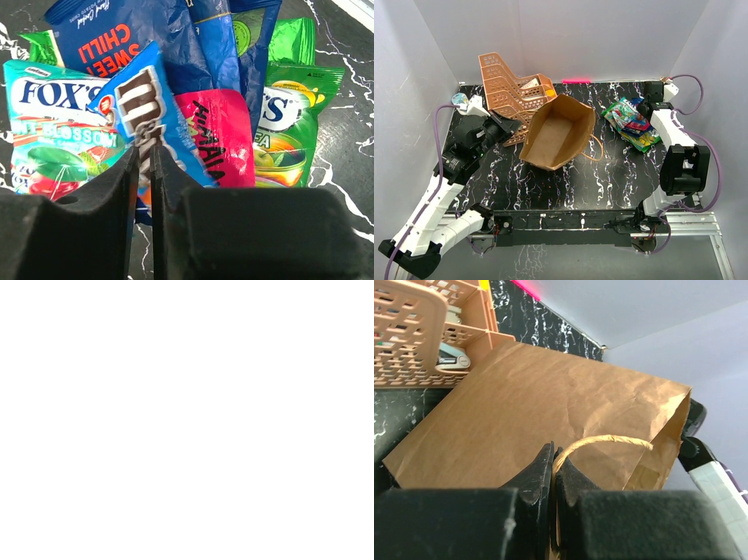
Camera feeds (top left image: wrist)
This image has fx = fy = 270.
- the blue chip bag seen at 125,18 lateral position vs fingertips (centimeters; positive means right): -1.4
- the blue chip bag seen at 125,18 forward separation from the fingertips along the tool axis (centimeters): 9.1
